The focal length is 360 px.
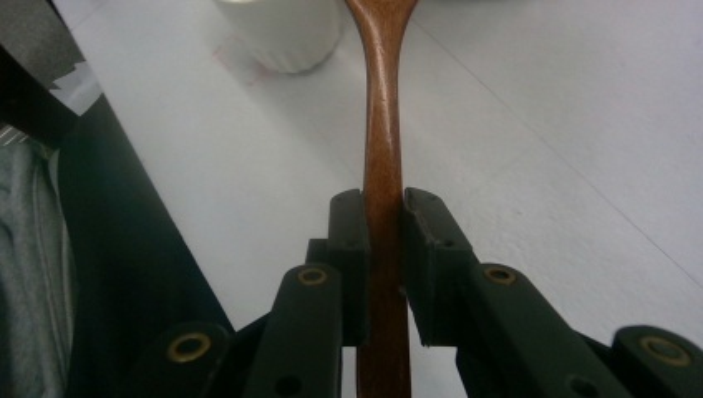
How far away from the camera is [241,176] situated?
228mm

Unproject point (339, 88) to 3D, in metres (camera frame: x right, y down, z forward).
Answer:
(-0.007, -0.069, 0.228)

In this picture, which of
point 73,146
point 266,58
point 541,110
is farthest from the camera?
point 73,146

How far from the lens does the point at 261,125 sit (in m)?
0.234

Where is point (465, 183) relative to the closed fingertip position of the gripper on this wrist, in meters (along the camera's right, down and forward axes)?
(0.054, -0.015, 0.086)

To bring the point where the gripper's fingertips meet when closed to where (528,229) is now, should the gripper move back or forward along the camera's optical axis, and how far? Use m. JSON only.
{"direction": "forward", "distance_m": 0.074}

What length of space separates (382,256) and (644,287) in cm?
15.5

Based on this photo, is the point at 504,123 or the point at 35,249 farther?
the point at 35,249

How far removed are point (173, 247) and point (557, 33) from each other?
32.1 centimetres

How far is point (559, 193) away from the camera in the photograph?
187mm

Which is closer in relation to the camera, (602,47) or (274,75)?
(602,47)

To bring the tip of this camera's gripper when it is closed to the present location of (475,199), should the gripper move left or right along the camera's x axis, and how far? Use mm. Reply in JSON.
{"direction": "right", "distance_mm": 58}

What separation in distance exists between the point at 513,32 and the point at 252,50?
0.513ft

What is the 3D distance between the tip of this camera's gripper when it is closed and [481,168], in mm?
109

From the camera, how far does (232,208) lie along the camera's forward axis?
224 millimetres

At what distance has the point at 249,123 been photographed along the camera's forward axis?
0.236m

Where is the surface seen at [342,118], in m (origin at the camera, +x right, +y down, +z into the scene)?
(-0.005, -0.049, 0.223)

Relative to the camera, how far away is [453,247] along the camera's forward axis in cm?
7.3

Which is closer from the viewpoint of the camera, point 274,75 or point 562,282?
point 562,282

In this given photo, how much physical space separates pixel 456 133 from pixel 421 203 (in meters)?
0.126

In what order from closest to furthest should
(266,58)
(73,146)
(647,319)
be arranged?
(647,319) < (266,58) < (73,146)

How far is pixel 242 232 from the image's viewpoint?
219 mm

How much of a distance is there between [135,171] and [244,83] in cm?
16.1

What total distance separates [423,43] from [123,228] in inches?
11.35

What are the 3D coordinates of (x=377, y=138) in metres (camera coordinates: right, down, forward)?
(0.007, -0.016, 0.098)

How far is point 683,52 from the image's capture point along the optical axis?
0.625ft

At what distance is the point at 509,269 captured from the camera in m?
0.072
